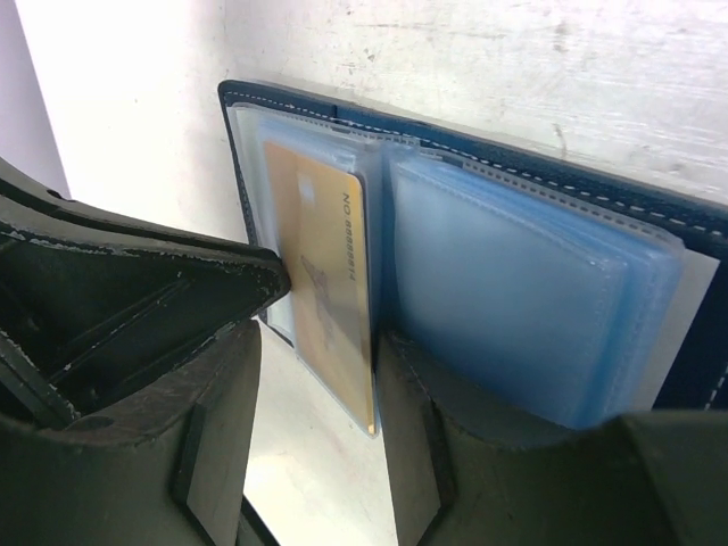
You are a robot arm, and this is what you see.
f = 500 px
Q1. Align with the wallet at 601,292: left or right?
A1. Right

